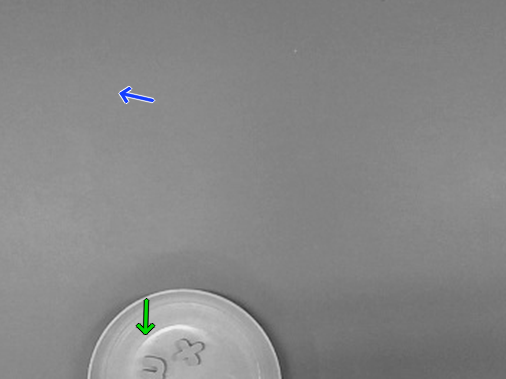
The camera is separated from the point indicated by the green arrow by 57.7 cm.
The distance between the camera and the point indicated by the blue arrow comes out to 60.9 cm.
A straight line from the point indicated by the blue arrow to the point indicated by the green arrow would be 26.1 cm long.
